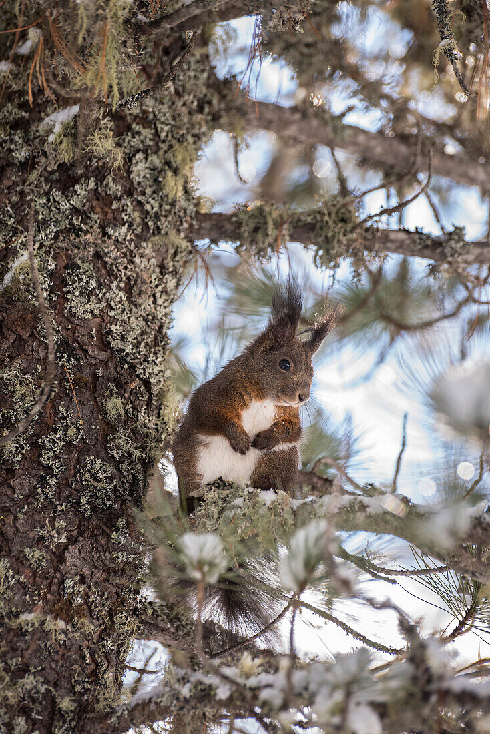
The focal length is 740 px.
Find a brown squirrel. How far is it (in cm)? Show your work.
Pixel: (252, 408)
Opposite edges: (192, 509), (300, 291)
Size in the image = sqrt((300 - 192)^2 + (509 - 291)^2) = 243 px
True size ≈ 21.0 cm
Depth = focal length * true size / size in the image = 740 * 21.0 / 243 = 64.0 cm
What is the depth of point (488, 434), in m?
0.489
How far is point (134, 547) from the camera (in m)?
0.536
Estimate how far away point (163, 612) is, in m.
0.555
